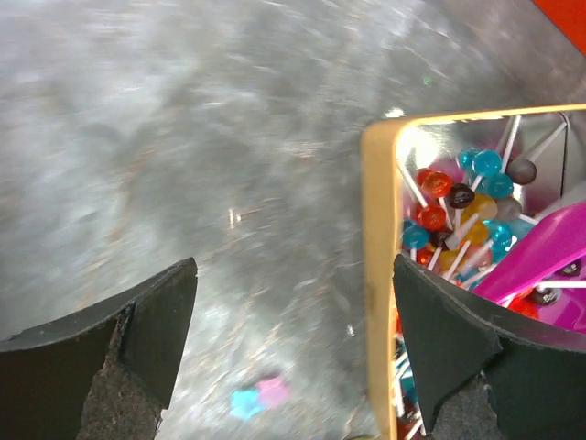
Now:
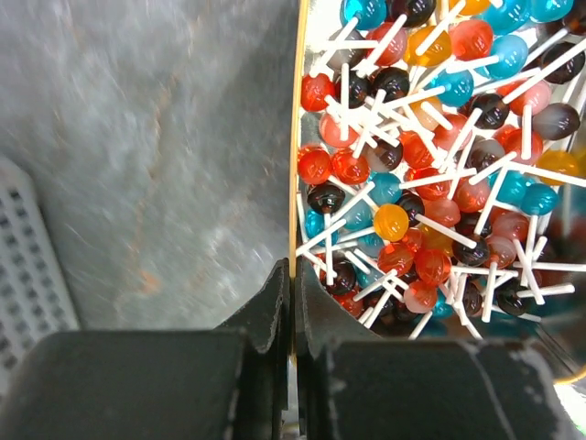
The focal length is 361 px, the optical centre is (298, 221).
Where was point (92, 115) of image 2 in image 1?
[53, 175]
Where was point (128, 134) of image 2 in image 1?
[92, 197]
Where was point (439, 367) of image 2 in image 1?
on the gripper
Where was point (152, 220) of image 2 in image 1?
[106, 280]
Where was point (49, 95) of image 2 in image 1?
[4, 152]
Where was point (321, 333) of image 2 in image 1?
on the gripper
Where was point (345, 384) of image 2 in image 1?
on the gripper
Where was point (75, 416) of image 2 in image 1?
on the gripper
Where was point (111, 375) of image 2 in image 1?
on the gripper
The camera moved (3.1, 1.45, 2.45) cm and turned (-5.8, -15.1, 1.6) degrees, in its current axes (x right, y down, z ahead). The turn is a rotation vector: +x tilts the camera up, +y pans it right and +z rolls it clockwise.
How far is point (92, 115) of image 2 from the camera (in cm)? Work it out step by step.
Same point in image 1: (53, 175)
Lens distortion: small
With the camera's turn undone = (53, 175) rotated by (5.8, 15.1, -1.6) degrees = (169, 150)
Disparity in x = 169 - 92 = 77 px
Pixels from centre = 169 - 298 = -129 px
Depth = (focal length * move right - pixels from centre * move ahead) / disparity = (361 * 3.1 - (-129) * 2.45) / 77 = (1119.1 - (-316.05)) / 77 = 1435.15 / 77 = 18.6 cm
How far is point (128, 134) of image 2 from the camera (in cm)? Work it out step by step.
Same point in image 1: (92, 197)
Lens distortion: small
With the camera's turn undone = (92, 197) rotated by (5.8, 15.1, -1.6) degrees = (202, 168)
Disparity in x = 202 - 128 = 74 px
Pixels from centre = 202 - 298 = -96 px
Depth = (focal length * move right - pixels from centre * move ahead) / disparity = (361 * 3.1 - (-96) * 2.45) / 74 = (1119.1 - (-235.2)) / 74 = 1354.3 / 74 = 18.3 cm
